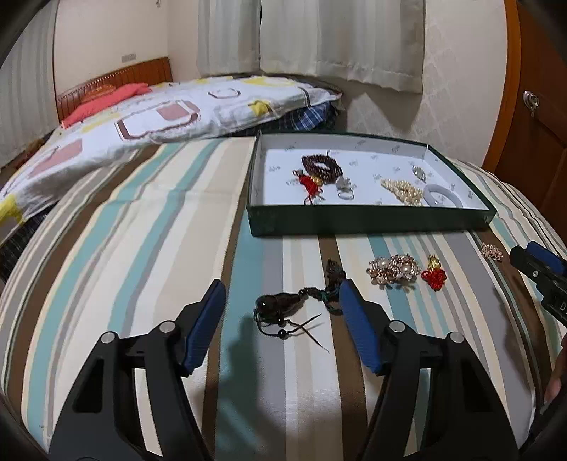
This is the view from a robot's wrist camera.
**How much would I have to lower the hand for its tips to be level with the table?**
To bring its tips level with the table, the hand must descend 2.7 cm.

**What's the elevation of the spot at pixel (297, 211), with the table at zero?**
Measured up from the table, the spot at pixel (297, 211) is at 2.9 cm.

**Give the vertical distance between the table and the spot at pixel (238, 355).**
Measured up from the table, the spot at pixel (238, 355) is at 0.0 cm.

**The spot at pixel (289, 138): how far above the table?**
Measured up from the table, the spot at pixel (289, 138) is at 2.0 cm.

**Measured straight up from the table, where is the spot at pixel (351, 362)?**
Measured up from the table, the spot at pixel (351, 362) is at 0.0 cm.

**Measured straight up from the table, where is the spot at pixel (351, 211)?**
The spot at pixel (351, 211) is 2.9 cm above the table.

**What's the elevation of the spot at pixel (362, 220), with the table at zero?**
Measured up from the table, the spot at pixel (362, 220) is at 1.8 cm.

